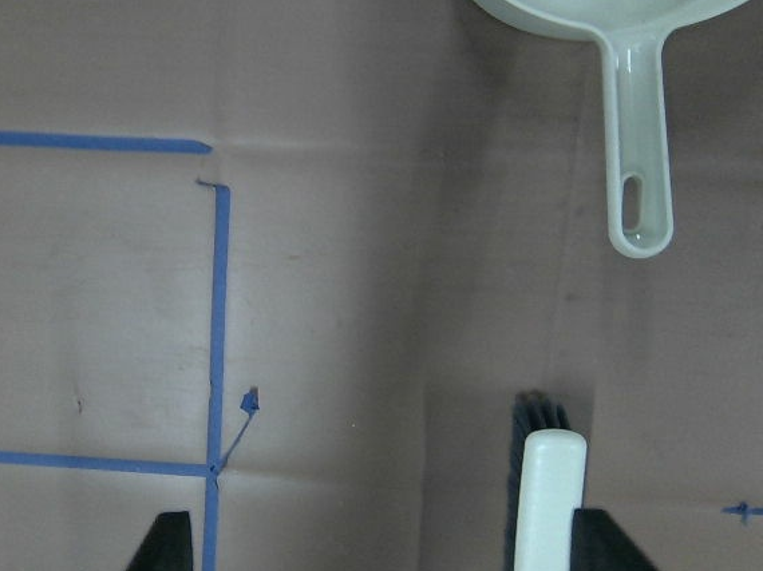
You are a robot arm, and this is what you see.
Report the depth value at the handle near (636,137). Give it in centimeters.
34.0 cm
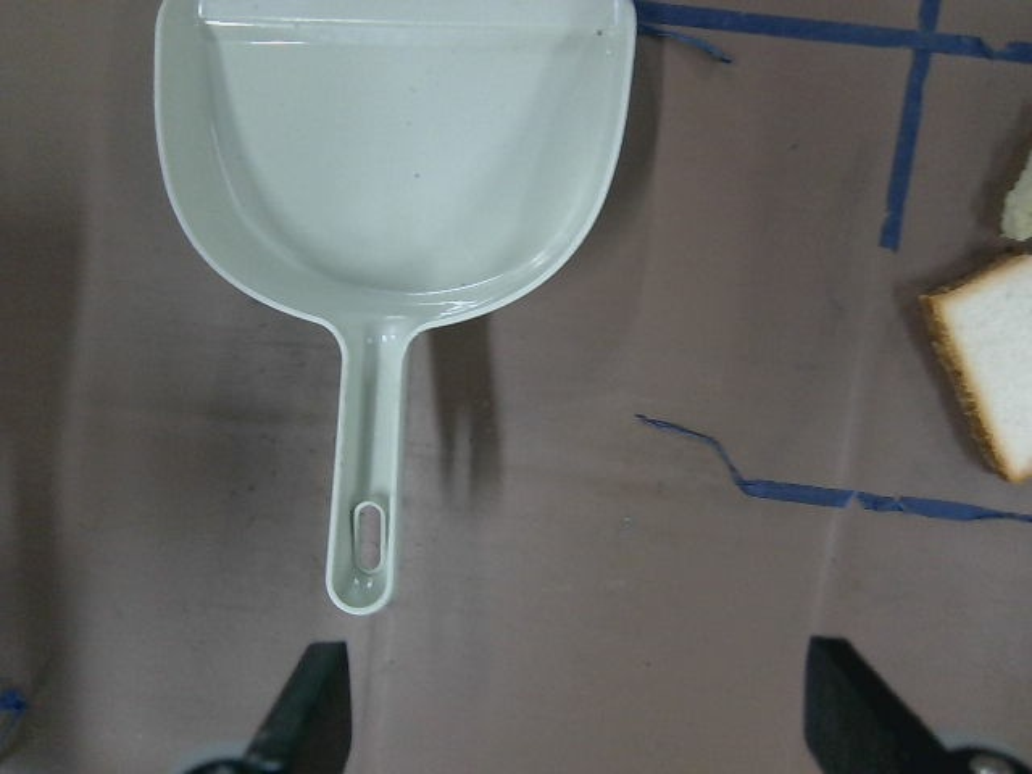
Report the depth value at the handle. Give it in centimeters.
34.1 cm
